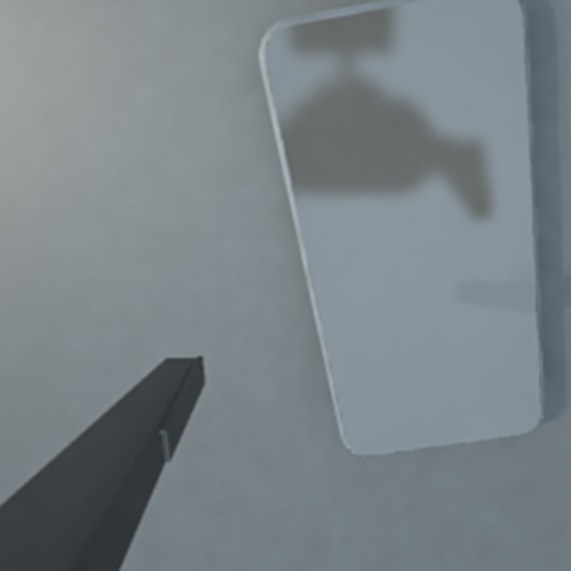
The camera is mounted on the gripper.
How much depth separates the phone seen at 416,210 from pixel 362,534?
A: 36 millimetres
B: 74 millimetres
B
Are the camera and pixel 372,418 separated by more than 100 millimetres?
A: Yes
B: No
A
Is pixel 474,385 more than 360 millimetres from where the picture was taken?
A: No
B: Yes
A
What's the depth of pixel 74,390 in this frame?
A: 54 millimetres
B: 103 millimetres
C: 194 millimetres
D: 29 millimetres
C
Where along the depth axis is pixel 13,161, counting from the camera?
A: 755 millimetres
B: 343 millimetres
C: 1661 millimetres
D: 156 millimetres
D
